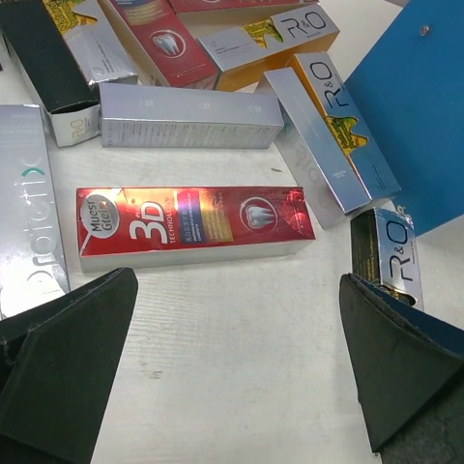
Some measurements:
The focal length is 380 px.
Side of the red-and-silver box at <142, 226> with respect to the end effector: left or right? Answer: left
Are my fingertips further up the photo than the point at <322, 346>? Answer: yes
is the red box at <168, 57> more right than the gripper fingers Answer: no
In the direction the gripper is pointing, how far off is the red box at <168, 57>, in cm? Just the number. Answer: 27.5
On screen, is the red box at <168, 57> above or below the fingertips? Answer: above
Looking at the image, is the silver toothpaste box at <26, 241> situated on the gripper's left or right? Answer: left
